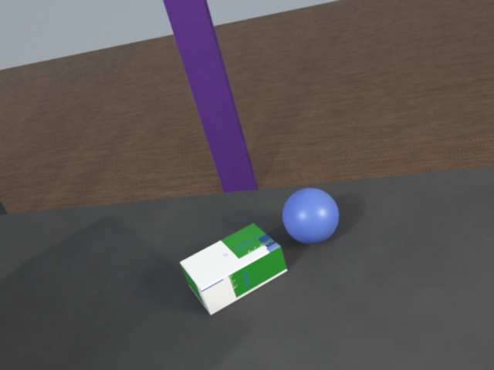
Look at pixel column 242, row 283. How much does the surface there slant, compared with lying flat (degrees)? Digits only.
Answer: 90
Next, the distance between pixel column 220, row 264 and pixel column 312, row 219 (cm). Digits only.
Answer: 7.4
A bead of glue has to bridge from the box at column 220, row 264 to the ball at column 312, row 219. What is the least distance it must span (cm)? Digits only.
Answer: 1.7
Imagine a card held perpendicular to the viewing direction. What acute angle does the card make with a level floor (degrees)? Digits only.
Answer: 60
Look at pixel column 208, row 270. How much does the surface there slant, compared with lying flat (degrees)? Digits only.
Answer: 0
